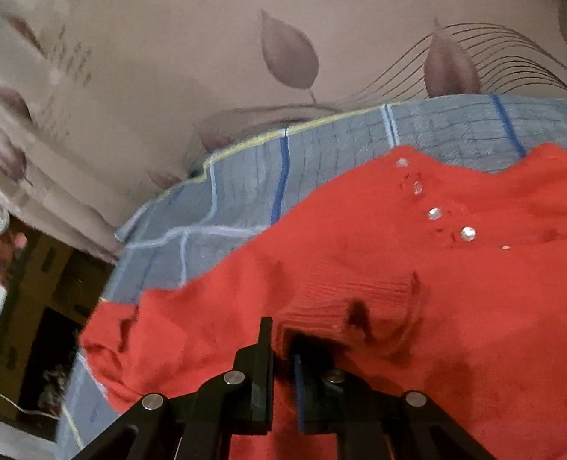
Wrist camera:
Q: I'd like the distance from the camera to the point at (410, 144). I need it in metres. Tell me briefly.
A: The point at (410, 144) is at a depth of 0.184 metres.
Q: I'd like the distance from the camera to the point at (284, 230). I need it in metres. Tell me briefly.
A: The point at (284, 230) is at a depth of 0.195 metres.
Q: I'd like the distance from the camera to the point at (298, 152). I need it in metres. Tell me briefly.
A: The point at (298, 152) is at a depth of 0.249 metres.
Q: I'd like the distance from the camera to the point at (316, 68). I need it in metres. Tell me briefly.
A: The point at (316, 68) is at a depth of 0.221 metres.
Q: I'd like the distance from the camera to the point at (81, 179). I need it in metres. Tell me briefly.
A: The point at (81, 179) is at a depth of 0.417 metres.
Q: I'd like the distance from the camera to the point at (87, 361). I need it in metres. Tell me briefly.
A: The point at (87, 361) is at a depth of 0.245 metres.
